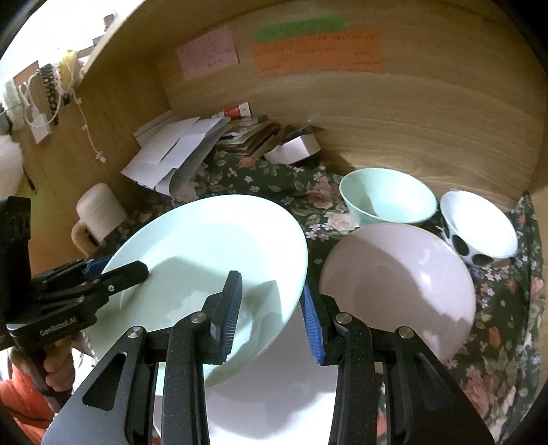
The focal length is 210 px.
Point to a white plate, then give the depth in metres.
(281,386), 0.154 m
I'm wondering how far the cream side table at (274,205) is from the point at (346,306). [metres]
No cream side table in this image
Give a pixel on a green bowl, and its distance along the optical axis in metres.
(387,198), 0.301 m
